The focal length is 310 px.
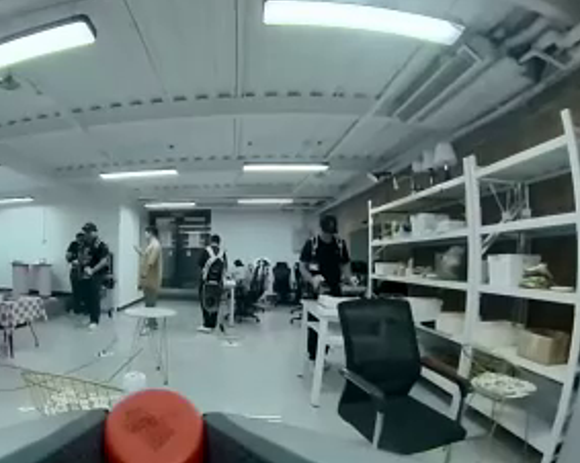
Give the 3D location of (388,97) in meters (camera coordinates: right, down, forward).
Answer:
(1.111, -1.405, 3.437)

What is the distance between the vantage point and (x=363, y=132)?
4.380m

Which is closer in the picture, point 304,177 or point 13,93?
point 13,93

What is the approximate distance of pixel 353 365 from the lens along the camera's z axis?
1.575 m

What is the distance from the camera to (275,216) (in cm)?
555.4

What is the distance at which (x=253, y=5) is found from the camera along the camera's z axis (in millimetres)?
1993

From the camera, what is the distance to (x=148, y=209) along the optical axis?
4911 mm

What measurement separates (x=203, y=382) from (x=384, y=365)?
1.774 m

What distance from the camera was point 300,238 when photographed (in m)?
5.633

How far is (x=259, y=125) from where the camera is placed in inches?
157.85

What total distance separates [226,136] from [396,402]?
12.193 ft

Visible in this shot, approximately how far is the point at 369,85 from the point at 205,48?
1.683 metres

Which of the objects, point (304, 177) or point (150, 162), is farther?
point (304, 177)

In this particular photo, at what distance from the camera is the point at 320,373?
96.45 inches

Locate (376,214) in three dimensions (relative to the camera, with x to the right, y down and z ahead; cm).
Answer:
(119.6, -24.2, 460.3)

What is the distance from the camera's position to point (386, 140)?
4.660m

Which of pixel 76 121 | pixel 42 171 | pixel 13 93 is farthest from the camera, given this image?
pixel 42 171

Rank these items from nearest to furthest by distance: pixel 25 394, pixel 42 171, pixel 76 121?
1. pixel 25 394
2. pixel 76 121
3. pixel 42 171

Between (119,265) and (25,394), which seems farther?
(119,265)

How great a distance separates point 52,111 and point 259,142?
284.4 centimetres

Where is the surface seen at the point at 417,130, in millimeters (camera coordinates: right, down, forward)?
(1711, -1300, 4260)

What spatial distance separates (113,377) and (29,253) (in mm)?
3131

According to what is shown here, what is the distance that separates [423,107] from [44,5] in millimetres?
3238
